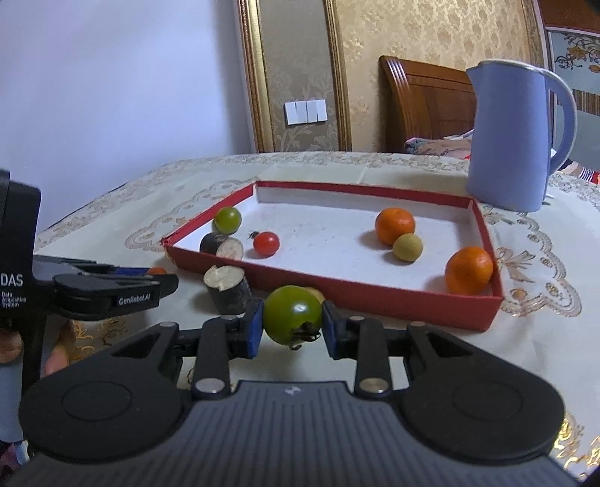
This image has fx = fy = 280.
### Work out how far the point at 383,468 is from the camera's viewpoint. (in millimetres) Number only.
33

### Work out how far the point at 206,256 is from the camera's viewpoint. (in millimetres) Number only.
251

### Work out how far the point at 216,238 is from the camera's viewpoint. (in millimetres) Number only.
274

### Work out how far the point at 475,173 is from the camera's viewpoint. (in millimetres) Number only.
379

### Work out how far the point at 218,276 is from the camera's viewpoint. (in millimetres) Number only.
226

